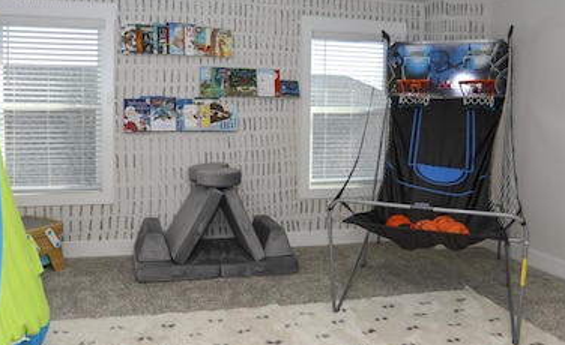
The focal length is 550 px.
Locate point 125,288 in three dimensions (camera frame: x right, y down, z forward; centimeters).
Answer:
(-103, 76, 355)

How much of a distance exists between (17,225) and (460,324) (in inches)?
91.8

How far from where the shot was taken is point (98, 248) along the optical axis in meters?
4.29

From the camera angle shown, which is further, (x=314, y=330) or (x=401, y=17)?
(x=401, y=17)

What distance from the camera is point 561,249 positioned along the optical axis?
4.06 metres

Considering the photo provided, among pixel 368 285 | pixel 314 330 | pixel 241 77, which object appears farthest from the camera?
pixel 241 77

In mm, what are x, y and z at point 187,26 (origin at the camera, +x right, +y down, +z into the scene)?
(-752, -1149, 4306)

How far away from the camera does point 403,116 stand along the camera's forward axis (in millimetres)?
4059

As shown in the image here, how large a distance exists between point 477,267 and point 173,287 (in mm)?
2262

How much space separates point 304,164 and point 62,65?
2.08 metres

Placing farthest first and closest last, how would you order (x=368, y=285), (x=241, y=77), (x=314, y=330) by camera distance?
1. (x=241, y=77)
2. (x=368, y=285)
3. (x=314, y=330)

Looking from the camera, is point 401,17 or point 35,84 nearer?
point 35,84

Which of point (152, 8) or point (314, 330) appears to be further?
point (152, 8)

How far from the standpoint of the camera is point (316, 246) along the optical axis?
188 inches

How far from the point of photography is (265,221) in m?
4.24

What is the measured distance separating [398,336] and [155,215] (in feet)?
7.52

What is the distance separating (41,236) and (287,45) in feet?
7.99

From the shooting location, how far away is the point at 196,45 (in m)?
4.34

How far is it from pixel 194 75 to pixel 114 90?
2.07 feet

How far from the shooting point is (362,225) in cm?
329

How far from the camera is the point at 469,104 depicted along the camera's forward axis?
395cm

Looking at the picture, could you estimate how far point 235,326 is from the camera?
9.74 feet

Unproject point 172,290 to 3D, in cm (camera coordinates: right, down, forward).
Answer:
(-72, 77, 355)
